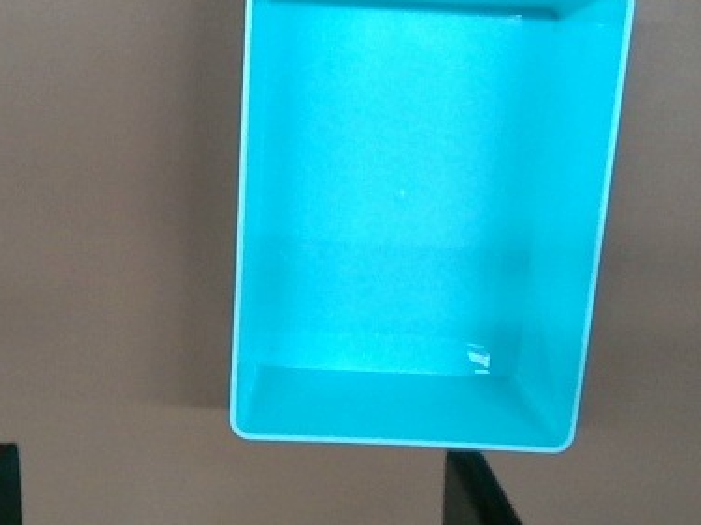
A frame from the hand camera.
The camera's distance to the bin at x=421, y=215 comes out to 579 millimeters.
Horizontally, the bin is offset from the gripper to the right.
